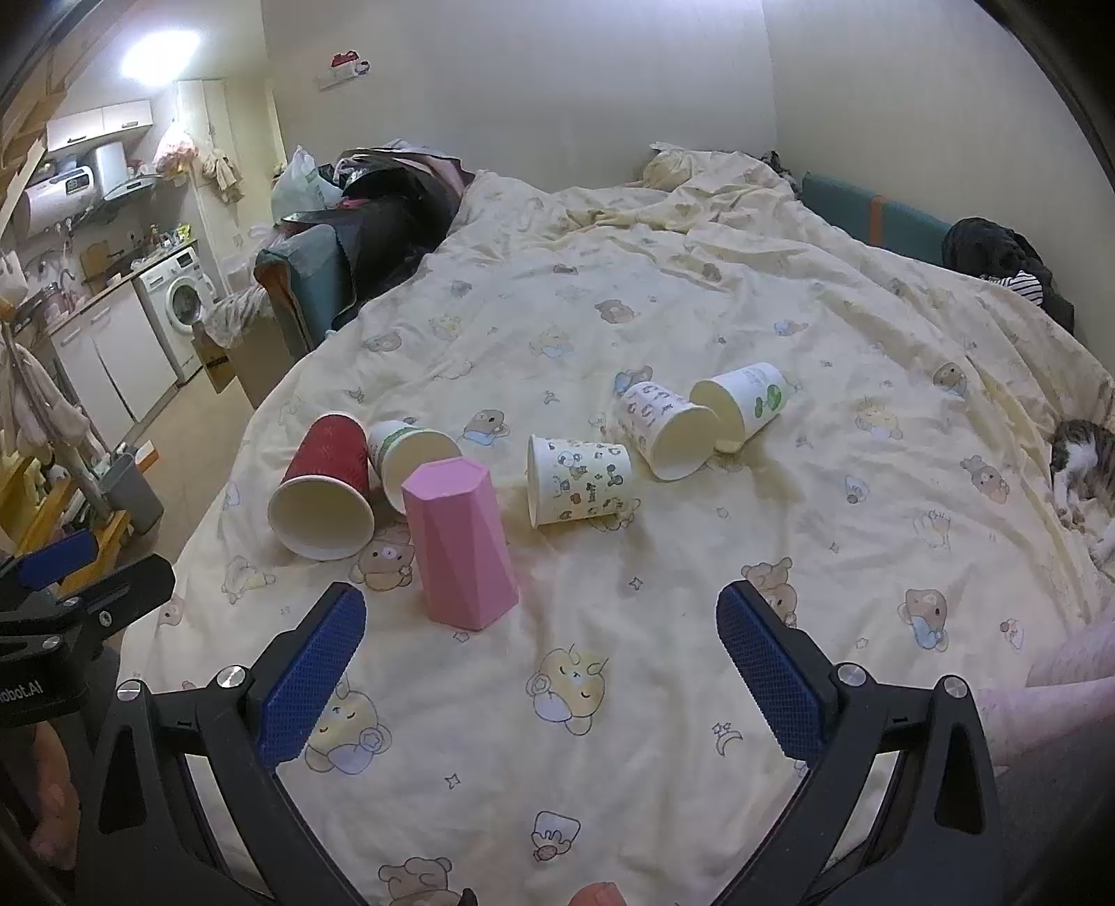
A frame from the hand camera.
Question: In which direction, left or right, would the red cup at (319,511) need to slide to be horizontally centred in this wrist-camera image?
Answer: right

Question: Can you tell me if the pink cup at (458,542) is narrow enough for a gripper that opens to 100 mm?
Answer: yep

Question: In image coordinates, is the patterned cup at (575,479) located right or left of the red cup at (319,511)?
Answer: right

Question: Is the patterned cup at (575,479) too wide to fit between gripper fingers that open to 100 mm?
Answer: nope

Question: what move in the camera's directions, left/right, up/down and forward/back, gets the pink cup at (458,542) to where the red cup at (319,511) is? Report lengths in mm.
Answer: left 123 mm, up 8 mm, forward 60 mm

